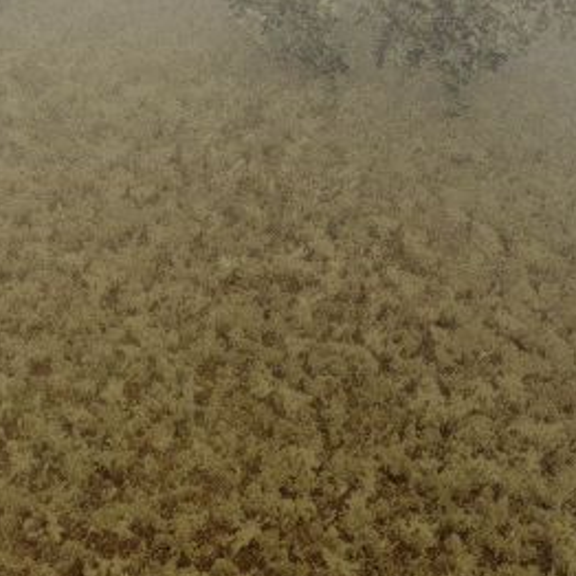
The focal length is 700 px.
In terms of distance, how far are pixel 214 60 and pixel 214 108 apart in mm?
3394

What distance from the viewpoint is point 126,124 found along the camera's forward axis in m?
17.5

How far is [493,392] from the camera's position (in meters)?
13.6

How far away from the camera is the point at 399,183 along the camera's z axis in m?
18.4

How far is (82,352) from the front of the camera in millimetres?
12839

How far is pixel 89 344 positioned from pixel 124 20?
13.4 meters

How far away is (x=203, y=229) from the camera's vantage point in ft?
51.3

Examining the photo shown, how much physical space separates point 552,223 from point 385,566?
1038cm

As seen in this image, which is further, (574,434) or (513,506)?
(574,434)

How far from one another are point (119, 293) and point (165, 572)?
5225 millimetres

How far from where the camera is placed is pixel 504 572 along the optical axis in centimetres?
1173

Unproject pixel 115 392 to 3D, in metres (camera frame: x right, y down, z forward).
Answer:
(-2.88, 1.63, 12.22)

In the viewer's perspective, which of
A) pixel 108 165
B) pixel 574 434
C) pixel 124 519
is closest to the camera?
pixel 124 519

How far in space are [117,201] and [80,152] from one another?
1.96 meters

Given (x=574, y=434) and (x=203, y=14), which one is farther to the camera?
(x=203, y=14)

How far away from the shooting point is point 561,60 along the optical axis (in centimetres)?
2595

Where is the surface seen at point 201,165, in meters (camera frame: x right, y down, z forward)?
(-2.11, -3.00, 16.70)

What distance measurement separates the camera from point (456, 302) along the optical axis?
15.1 metres

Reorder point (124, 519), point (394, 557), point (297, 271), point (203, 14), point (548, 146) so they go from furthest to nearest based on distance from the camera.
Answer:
point (203, 14)
point (548, 146)
point (297, 271)
point (394, 557)
point (124, 519)

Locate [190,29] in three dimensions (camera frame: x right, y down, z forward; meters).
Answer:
(-3.32, -8.72, 22.49)

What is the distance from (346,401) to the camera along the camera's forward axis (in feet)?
43.9

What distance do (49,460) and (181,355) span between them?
283 centimetres

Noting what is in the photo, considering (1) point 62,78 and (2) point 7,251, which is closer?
(2) point 7,251
